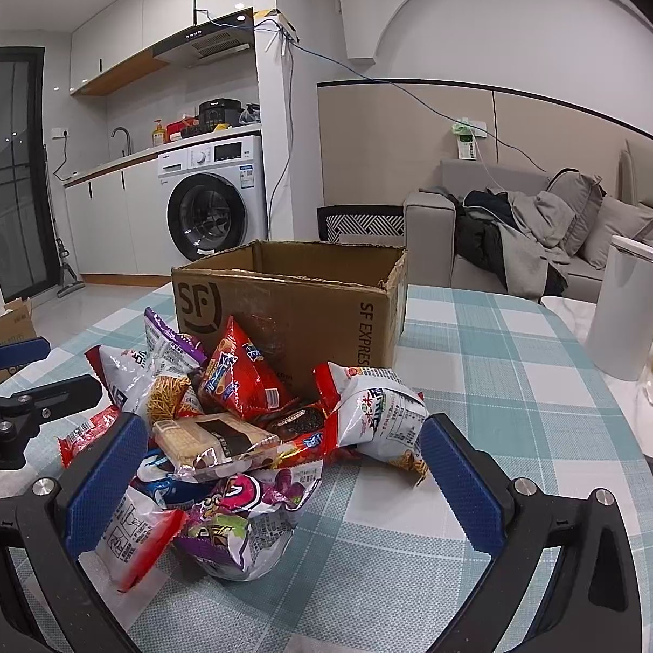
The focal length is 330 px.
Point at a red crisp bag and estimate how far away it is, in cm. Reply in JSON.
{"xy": [240, 381], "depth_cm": 24.4}
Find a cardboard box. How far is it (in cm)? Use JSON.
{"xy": [311, 304], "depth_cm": 25.1}
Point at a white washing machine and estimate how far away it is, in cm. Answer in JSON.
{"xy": [213, 182], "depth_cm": 163.0}
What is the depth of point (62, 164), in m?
2.17
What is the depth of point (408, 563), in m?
0.15
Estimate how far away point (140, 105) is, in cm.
218.5
